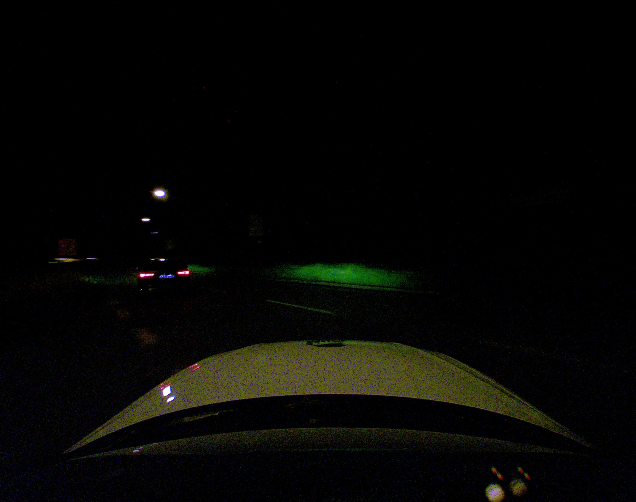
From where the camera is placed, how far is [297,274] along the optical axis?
42.4 feet

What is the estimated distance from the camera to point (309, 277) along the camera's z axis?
40.2 ft

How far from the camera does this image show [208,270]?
2199cm

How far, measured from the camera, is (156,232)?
59.9 m

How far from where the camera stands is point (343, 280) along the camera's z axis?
35.2 ft

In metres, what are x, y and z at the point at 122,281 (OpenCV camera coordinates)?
(-14.77, 2.34, 17.60)

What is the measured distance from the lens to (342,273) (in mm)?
10643

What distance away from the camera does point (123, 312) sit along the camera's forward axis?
693 cm

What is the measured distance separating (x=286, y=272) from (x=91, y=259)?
92021 millimetres

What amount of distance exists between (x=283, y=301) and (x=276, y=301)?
25 cm

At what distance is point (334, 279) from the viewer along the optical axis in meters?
11.1

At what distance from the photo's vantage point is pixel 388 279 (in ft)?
30.1

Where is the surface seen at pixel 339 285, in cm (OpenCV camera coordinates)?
(76, 157, 1057)

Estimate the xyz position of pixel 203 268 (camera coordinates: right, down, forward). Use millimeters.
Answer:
(-11965, 1870, 23994)
